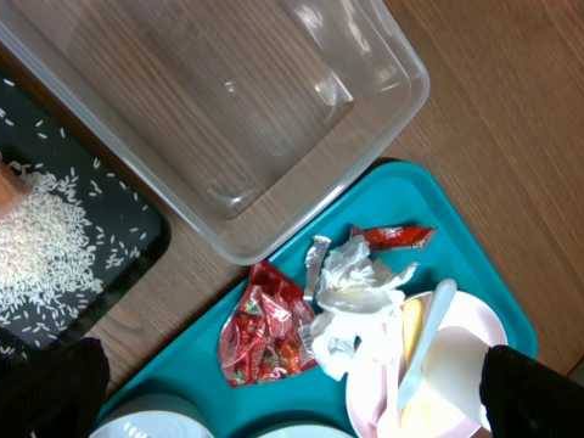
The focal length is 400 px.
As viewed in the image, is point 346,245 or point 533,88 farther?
point 533,88

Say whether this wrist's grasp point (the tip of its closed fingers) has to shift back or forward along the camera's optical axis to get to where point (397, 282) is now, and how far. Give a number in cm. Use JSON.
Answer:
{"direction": "forward", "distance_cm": 22.1}

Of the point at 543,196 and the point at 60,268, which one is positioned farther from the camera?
the point at 543,196

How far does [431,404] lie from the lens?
16.35 inches

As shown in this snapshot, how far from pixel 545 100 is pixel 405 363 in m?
0.309

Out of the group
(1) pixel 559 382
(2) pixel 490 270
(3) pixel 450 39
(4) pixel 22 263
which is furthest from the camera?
(2) pixel 490 270

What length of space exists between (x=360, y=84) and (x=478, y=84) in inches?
5.35

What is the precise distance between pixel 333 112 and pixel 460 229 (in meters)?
0.170

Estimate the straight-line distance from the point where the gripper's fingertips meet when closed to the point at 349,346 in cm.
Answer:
28.1

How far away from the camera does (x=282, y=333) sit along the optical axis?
0.332m

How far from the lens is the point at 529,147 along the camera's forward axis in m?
0.413

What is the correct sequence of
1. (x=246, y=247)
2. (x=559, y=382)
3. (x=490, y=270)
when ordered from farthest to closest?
(x=490, y=270) > (x=246, y=247) > (x=559, y=382)

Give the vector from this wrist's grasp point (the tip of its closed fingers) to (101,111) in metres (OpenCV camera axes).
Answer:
(-0.107, -0.094, 0.126)

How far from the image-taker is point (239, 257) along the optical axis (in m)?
0.253

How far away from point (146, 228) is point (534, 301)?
425 millimetres

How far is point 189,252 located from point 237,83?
14.9 centimetres

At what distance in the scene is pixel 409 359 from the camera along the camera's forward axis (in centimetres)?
39.1

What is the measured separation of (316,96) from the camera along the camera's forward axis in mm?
348

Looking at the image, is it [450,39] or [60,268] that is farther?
[450,39]

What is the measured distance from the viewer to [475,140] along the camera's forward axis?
15.56 inches

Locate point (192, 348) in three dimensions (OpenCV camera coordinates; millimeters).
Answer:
(-88, 115, 351)

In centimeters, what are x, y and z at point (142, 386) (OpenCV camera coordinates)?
(-13.0, 14.6, 34.4)

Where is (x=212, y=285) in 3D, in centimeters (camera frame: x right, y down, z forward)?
(-7.1, 5.9, 35.1)

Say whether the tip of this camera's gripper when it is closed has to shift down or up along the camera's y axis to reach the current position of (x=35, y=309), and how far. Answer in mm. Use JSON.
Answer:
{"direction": "down", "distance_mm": 38}

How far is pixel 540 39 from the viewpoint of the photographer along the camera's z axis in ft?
1.300

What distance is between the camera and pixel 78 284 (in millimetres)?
320

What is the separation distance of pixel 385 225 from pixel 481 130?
14.0cm
